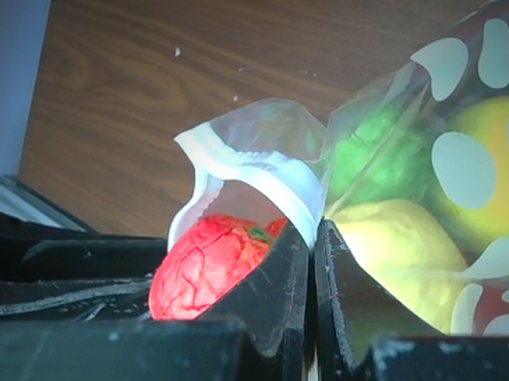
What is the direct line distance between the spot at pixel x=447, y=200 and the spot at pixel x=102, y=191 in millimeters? 488 mm
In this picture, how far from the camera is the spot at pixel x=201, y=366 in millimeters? 33 mm
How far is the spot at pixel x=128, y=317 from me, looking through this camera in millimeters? 290 mm
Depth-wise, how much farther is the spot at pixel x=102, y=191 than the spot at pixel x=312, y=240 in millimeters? 499 mm
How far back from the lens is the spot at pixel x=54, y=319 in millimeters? 276 mm
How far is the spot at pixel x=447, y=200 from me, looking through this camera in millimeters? 202 mm
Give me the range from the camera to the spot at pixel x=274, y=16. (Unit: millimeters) 472 mm
